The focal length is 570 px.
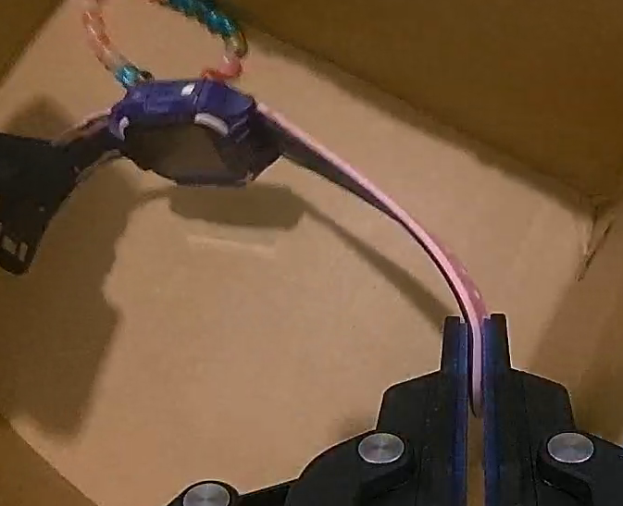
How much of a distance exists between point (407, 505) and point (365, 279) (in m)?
0.109

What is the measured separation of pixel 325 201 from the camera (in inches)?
7.36

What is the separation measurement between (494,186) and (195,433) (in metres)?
0.130

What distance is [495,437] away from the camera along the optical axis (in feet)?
0.283

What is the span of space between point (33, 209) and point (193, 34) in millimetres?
95

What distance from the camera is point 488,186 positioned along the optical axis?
0.578 ft

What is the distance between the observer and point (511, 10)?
11.8 centimetres

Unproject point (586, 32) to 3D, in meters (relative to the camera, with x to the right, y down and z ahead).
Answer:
(0.059, -0.049, 0.108)

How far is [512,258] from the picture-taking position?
171 mm

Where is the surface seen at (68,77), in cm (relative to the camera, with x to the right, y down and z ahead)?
(-10.6, -6.9, 21.8)

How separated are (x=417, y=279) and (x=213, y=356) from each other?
2.85 inches

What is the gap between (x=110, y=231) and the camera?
201mm

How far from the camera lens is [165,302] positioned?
0.634 feet

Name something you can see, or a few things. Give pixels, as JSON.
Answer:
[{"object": "watch", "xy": [191, 135]}]

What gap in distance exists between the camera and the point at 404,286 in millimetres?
178

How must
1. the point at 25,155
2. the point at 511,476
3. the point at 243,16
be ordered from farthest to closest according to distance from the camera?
1. the point at 243,16
2. the point at 25,155
3. the point at 511,476

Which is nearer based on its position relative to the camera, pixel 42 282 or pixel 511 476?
pixel 511 476

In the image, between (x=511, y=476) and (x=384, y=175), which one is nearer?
(x=511, y=476)
